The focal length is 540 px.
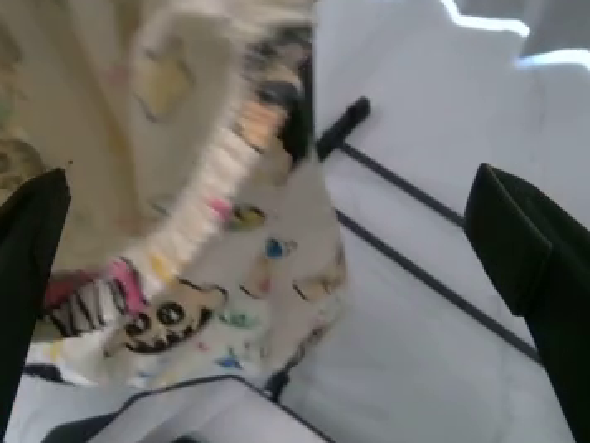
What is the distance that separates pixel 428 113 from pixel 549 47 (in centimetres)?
32.4

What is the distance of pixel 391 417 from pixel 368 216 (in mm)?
393

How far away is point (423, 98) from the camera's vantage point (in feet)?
4.186

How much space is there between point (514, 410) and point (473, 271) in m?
0.255

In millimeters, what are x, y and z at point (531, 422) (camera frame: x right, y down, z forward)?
(394, 338, 970)

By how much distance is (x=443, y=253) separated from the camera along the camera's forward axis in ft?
3.640

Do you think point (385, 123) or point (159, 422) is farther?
point (385, 123)

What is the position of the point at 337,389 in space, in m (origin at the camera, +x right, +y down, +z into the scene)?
(0.072, 0.300, 0.994)

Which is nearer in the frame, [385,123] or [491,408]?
[491,408]

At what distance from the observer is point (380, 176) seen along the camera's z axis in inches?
46.82

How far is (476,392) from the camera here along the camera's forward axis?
99.3 cm

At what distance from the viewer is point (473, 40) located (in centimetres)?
134.3

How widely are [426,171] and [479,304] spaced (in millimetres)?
300

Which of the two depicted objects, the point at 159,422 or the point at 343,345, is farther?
the point at 343,345

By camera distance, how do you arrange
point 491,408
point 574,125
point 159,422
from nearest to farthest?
point 159,422, point 491,408, point 574,125

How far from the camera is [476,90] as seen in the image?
1.282 m

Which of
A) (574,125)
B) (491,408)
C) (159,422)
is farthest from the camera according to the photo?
(574,125)

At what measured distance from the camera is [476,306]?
1060mm

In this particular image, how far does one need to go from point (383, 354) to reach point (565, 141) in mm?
618

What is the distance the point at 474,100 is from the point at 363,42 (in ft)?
1.004

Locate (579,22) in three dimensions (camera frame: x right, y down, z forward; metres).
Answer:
(0.616, -0.436, 1.222)

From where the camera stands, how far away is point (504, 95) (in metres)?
1.271

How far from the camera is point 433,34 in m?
1.357
